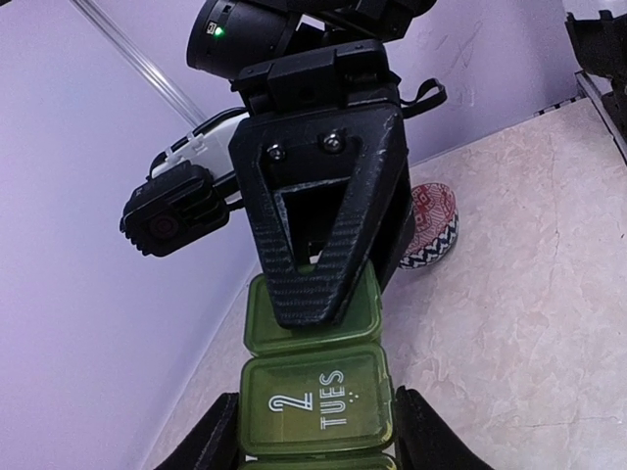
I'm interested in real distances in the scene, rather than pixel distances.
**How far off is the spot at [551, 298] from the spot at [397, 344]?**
Roughly 16.1 centimetres.

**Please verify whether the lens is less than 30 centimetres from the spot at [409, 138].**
Nope.

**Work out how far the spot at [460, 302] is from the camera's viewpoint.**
Roughly 32.0 centimetres.

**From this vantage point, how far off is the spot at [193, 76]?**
Roughly 71.0 centimetres.

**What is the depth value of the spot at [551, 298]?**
Roughly 24.6 centimetres.

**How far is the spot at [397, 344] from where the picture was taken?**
Roughly 34.0 centimetres.

